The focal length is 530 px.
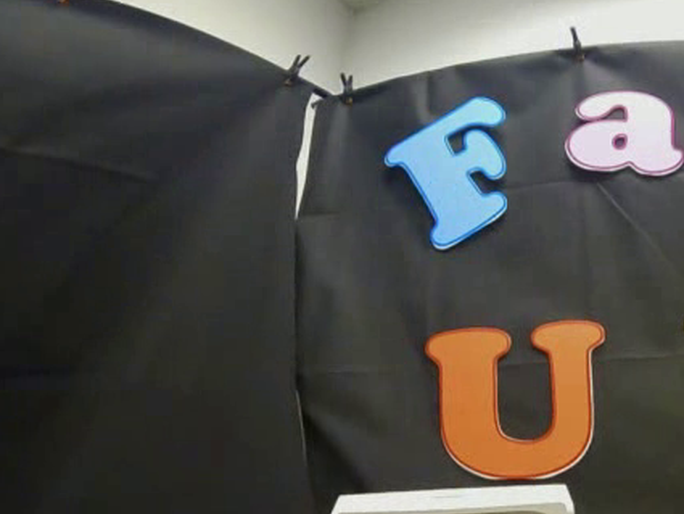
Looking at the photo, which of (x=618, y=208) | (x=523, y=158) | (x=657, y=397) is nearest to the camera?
(x=657, y=397)

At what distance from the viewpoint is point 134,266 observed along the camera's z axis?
2.558 ft

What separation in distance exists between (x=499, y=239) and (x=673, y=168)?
0.347 m

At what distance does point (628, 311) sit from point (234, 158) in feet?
2.552

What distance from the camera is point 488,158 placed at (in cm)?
96.1

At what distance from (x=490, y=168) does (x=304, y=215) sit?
0.391 metres

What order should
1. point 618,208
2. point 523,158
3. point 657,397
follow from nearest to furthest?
point 657,397, point 618,208, point 523,158

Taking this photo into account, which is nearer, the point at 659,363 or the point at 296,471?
the point at 659,363

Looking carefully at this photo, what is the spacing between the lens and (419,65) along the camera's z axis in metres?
1.418

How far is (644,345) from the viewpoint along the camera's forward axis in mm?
679

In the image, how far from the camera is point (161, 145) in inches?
33.34

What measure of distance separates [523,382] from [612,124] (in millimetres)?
569

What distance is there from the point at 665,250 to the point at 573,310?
0.637 ft

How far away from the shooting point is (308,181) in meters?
1.129

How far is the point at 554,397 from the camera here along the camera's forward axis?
723 millimetres

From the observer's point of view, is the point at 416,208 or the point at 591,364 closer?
the point at 591,364

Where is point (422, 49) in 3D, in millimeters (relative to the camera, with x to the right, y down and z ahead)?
(172, -727, 1470)

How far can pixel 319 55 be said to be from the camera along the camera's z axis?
5.643 ft

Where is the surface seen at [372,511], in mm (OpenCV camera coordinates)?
(13, 244, 397)

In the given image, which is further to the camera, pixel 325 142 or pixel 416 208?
pixel 325 142

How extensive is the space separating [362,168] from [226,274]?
384 mm

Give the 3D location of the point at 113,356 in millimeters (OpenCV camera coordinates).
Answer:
(-356, 134, 716)

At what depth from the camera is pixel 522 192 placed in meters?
0.894
